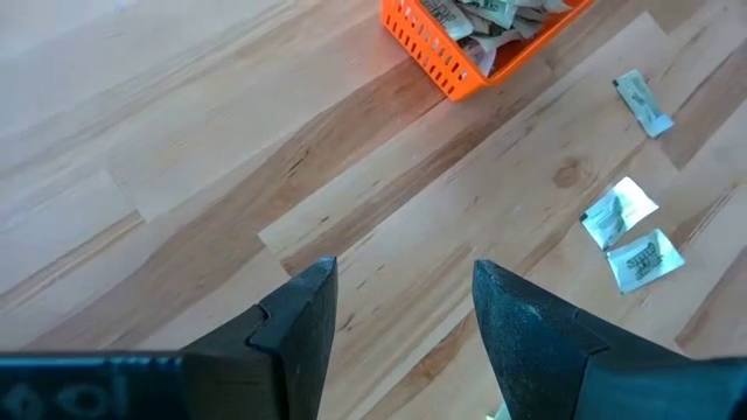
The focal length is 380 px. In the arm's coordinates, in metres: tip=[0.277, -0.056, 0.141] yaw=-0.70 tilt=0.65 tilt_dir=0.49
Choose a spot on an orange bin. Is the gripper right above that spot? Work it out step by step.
Orange bin: pixel (409, 21)
Spot straight below the gripper: (331, 296)
Gap right in the picture ≈ 0.042 m
Gap up in the picture ≈ 0.187 m
Picture right, in the arm's axes = (cos(yaw), sin(yaw)) = (cos(-0.70), sin(-0.70)) = (0.765, -0.644)
Picture up, in the arm's axes = (-sin(yaw), cos(yaw)) = (0.644, 0.765)
Move = gap right · picture right + gap up · picture up = 0.042 · (0.765, -0.644) + 0.187 · (0.644, 0.765) = (0.153, 0.116) m
Target = tip + move = (0.277, -0.056) + (0.153, 0.116) = (0.430, 0.060) m
Distance to move = √(0.153² + 0.116²) = 0.192 m
Lined up (within 0.02 m)? 0.192 ≥ 0.02, so no
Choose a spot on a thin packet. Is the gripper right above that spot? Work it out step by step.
Thin packet: pixel (644, 260)
Spot straight below the gripper: (331, 296)
Gap right in the picture ≈ 0.255 m
Gap up in the picture ≈ 0.030 m
Picture right, in the arm's axes = (cos(yaw), sin(yaw)) = (cos(-0.70), sin(-0.70)) = (0.765, -0.644)
Picture up, in the arm's axes = (-sin(yaw), cos(yaw)) = (0.644, 0.765)
Move = gap right · picture right + gap up · picture up = 0.255 · (0.765, -0.644) + 0.030 · (0.644, 0.765) = (0.214, -0.141) m
Target = tip + move = (0.277, -0.056) + (0.214, -0.141) = (0.491, -0.197) m
Distance to move = √(0.214² + (-0.141)²) = 0.256 m
Lined up (within 0.02 m)? 0.256 ≥ 0.02, so no
